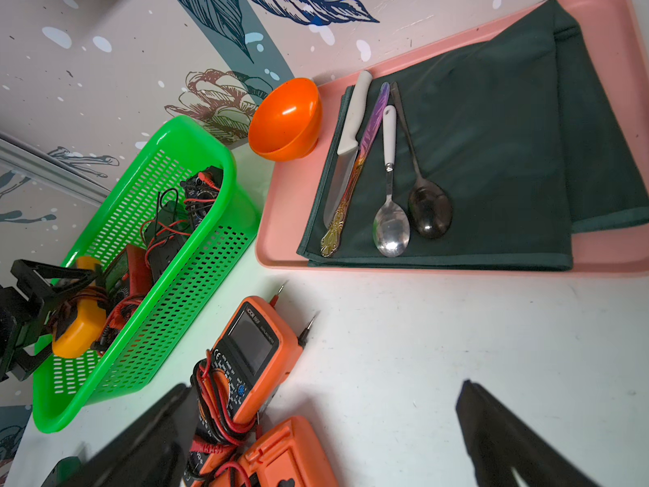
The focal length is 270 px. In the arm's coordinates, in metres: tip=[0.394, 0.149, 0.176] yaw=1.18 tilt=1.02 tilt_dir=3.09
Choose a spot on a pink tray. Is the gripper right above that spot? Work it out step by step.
Pink tray: pixel (643, 249)
Going straight down, the gripper lands at: (419, 393)
Gap right in the image ~ 0.163 m
Gap up in the image ~ 0.085 m
Image right, in the arm's axes = (cos(yaw), sin(yaw)) = (cos(1.18), sin(1.18)) = (0.381, 0.925)
Image up, in the arm's axes = (-sin(yaw), cos(yaw)) = (-0.925, 0.381)
Move = gap right * image right + gap up * image up = 0.163 * (0.381, 0.925) + 0.085 * (-0.925, 0.381) = (-0.017, 0.183) m
New position = tip + move = (0.394, 0.149) + (-0.017, 0.183) = (0.377, 0.332) m
Length of the move = sqrt((-0.017)**2 + 0.183**2) = 0.184 m
Lined up (within 0.02 m)? 0.184 >= 0.02, so no
